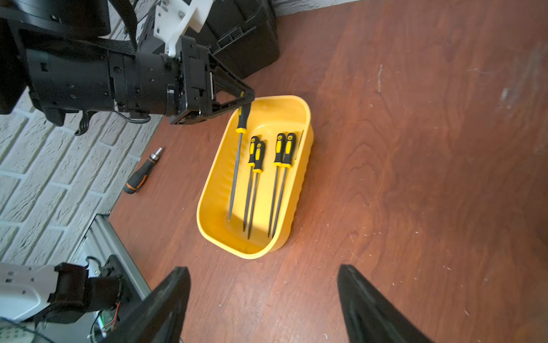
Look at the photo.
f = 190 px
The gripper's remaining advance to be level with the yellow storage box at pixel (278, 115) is 12.2 in.
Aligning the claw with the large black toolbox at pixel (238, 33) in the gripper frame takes 2.3 in left and 5.6 in up.
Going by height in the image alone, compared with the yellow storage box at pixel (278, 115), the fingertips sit lower.
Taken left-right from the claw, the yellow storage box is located 0.9 in right.
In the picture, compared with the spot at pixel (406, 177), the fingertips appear lower.
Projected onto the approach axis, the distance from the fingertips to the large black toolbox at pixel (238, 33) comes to 16.2 in.
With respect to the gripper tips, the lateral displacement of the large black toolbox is 2.3 in left.
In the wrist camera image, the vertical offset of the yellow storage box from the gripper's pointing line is 0.3 in up.
